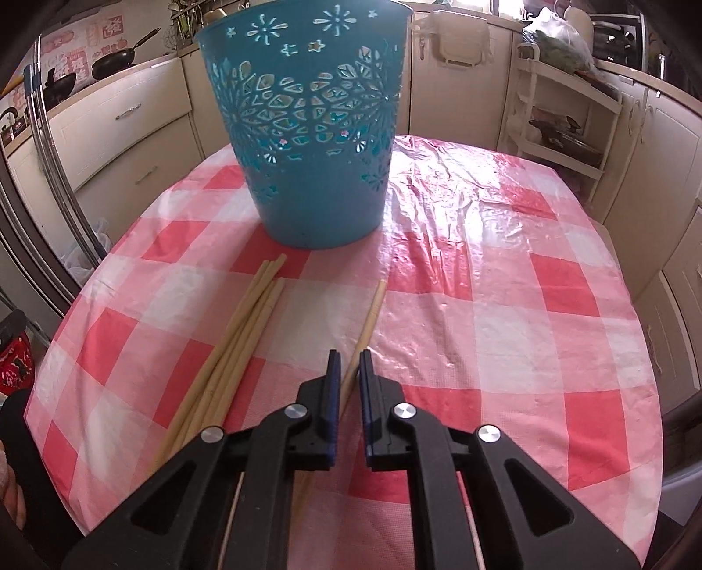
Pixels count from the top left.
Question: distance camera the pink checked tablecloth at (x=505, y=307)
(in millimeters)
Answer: Approximately 147 mm.

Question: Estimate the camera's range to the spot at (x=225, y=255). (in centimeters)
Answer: I'd say 18.9 cm.

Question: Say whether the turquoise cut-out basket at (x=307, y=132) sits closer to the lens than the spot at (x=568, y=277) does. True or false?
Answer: true

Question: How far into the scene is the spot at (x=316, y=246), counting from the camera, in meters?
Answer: 0.184 m, roughly.

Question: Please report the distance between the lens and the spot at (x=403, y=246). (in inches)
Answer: 7.3 in or so.

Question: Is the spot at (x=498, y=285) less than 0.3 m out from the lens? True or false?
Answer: true

